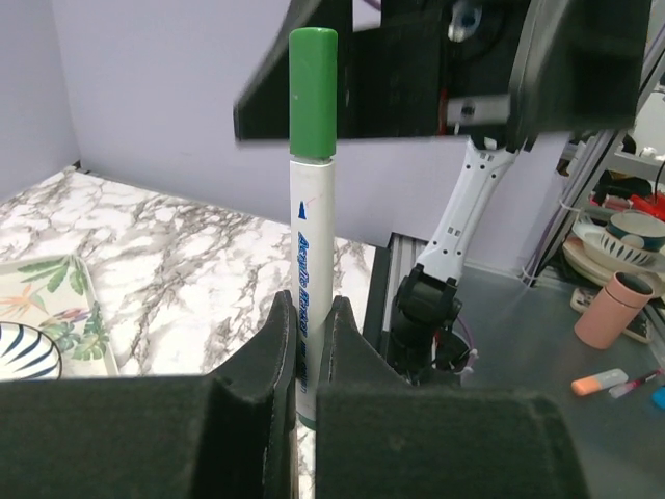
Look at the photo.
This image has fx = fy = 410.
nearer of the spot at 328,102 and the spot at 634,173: the spot at 328,102
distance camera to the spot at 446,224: 0.535 m
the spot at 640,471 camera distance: 0.546 m
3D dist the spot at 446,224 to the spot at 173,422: 0.530 m
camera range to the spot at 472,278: 0.836 m
